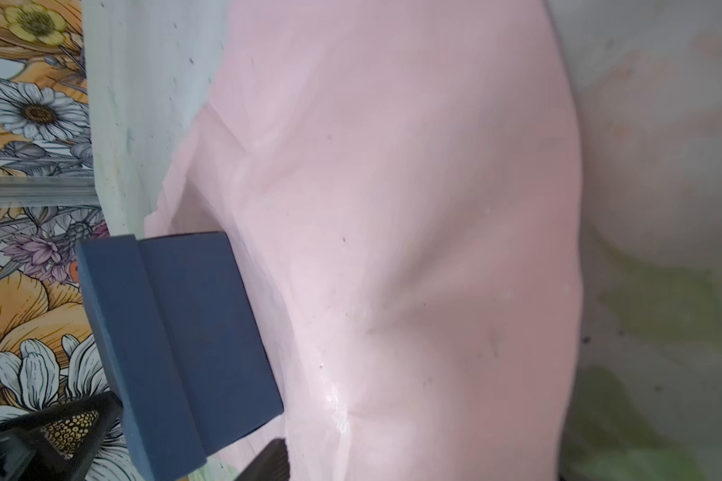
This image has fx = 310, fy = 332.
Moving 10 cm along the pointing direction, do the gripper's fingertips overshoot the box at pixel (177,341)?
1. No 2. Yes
2
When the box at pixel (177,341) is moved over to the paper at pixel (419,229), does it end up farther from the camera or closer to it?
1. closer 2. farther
1
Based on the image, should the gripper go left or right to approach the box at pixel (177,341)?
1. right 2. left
2
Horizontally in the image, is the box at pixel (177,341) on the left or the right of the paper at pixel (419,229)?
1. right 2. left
2
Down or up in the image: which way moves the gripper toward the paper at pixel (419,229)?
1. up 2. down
1
